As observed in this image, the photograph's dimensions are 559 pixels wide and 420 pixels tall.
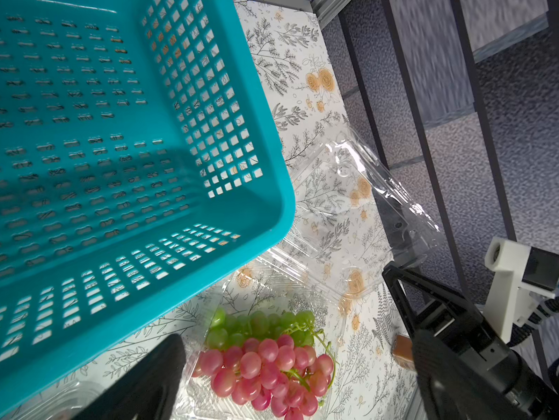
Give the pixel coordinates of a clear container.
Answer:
(207, 400)

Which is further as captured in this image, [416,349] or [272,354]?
[272,354]

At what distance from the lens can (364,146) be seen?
46.4 centimetres

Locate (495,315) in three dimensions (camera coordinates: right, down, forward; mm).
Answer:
(191, 87, 195)

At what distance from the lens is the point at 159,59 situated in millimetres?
229

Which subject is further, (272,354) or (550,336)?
(550,336)

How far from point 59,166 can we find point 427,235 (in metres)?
0.566

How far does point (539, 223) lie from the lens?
34.2cm

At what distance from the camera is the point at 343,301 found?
37.1cm

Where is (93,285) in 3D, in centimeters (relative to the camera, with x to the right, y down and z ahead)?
(-11.4, 4.4, 15.4)

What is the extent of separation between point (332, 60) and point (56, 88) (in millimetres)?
471

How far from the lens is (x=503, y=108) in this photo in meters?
0.329

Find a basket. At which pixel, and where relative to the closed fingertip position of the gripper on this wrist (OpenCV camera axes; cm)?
[275,203], offset (-0.9, -5.5, 9.7)

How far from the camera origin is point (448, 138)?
0.393 m

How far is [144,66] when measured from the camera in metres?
0.235

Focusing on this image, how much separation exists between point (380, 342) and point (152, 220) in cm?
41.4

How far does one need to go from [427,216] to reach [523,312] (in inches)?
11.70

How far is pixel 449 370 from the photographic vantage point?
6.5cm

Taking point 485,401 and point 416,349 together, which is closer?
point 485,401
